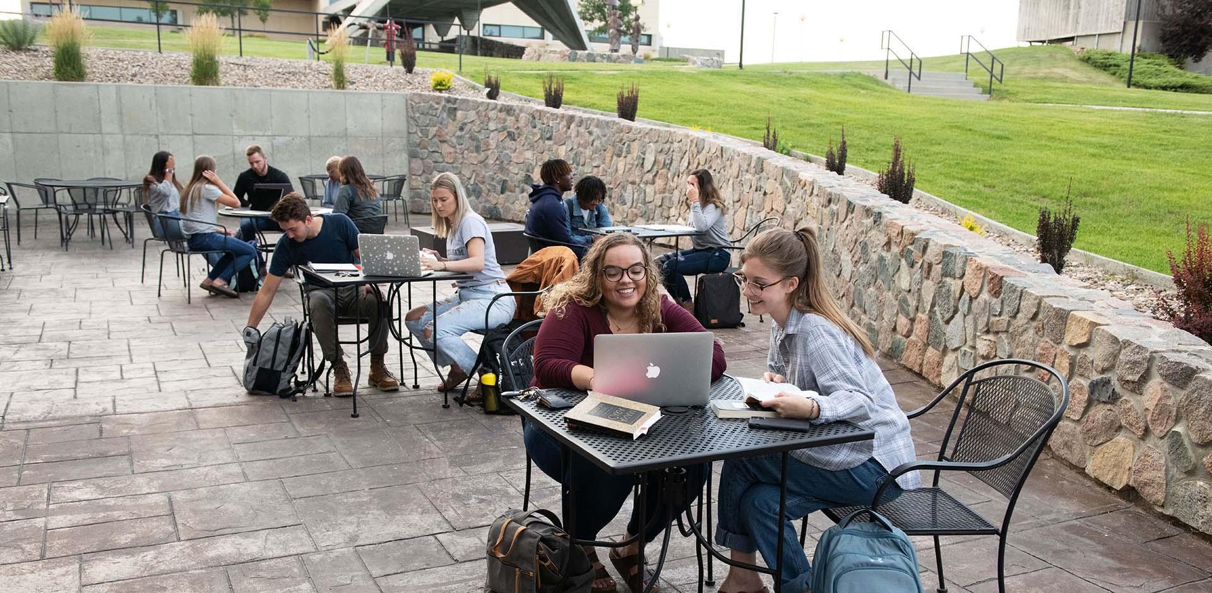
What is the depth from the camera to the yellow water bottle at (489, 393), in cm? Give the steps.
Opposite edges: (488, 372), (492, 413)
Actual size across the view ≈ 23.7 cm
Apparent size = √((492 − 488)² + (413 − 372)²) = 41 px
Focal length ≈ 940 px
Distance = focal length × actual size / apparent size = 940 × 23.7 / 41 = 543.4 cm
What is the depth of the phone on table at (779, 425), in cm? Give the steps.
Opposite edges: (748, 422), (810, 426)
Actual size across the view ≈ 18.6 cm
Apparent size = √((810 − 748)² + (426 − 422)²) = 62 px
Distance = focal length × actual size / apparent size = 940 × 18.6 / 62 = 282.0 cm
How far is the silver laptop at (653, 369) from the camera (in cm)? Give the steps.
Opposite edges: (593, 371), (713, 368)
Actual size across the view ≈ 37.1 cm
Apparent size = √((713 − 593)² + (371 − 368)²) = 120 px
Distance = focal length × actual size / apparent size = 940 × 37.1 / 120 = 290.6 cm
